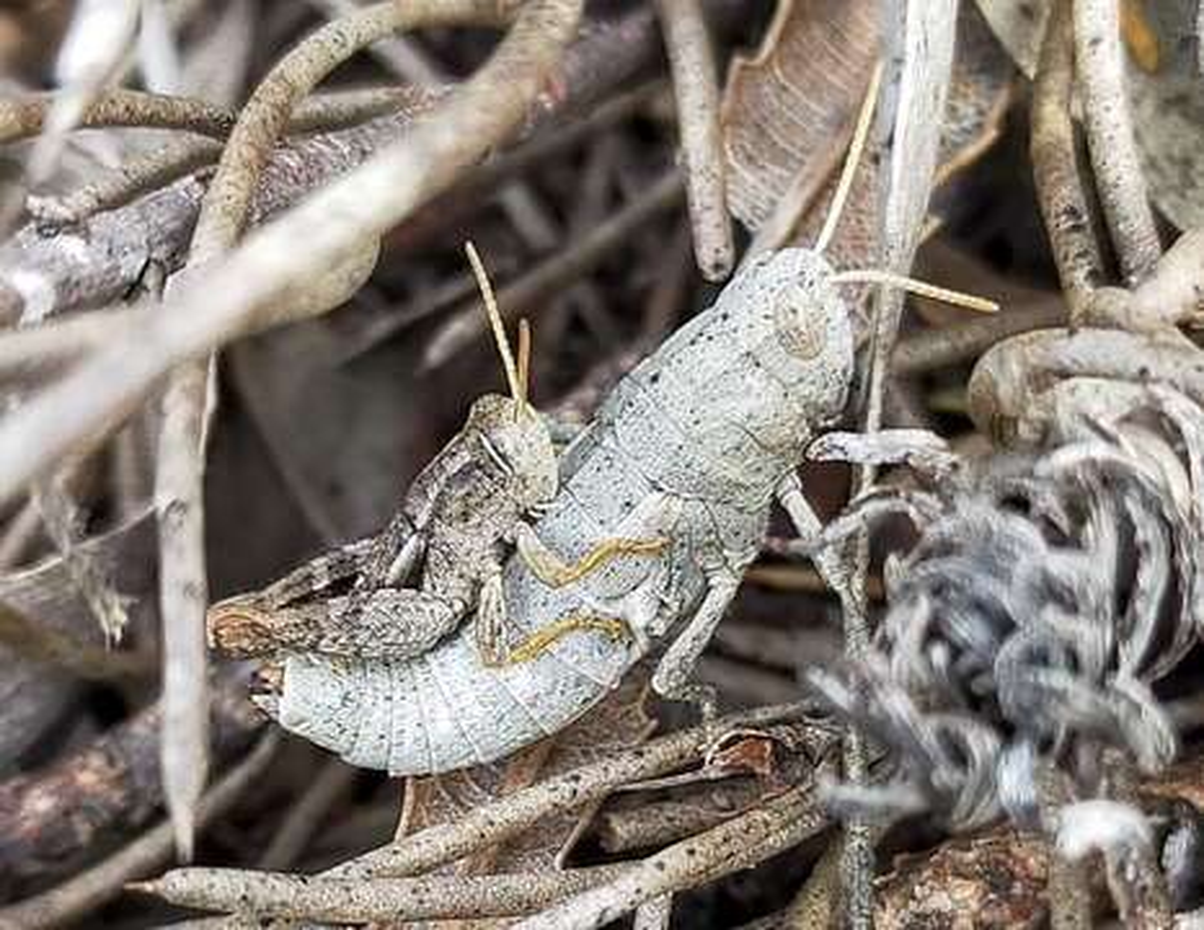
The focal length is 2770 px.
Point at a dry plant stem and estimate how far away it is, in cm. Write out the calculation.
Location: (182, 595)
Endpoints: (187, 362), (187, 858)
Apparent span = 858 - 362 = 496 px
True span: about 1.6 cm
Depth = focal length * true span / apparent span = 2770 * 1.6 / 496 = 8.9 cm
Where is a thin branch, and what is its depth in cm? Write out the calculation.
Location: (551, 799)
Endpoints: (339, 877), (799, 706)
Apparent span = sqrt((799 - 339)^2 + (877 - 706)^2) = 491 px
True span: about 1.9 cm
Depth = focal length * true span / apparent span = 2770 * 1.9 / 491 = 10.7 cm
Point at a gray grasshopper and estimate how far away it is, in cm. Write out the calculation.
Location: (616, 541)
Endpoints: (378, 768), (890, 277)
Apparent span = sqrt((890 - 378)^2 + (768 - 277)^2) = 709 px
True span: about 2.9 cm
Depth = focal length * true span / apparent span = 2770 * 2.9 / 709 = 11.3 cm
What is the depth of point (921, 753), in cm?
9.8
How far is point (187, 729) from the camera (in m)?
0.087
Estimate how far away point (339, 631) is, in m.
0.111
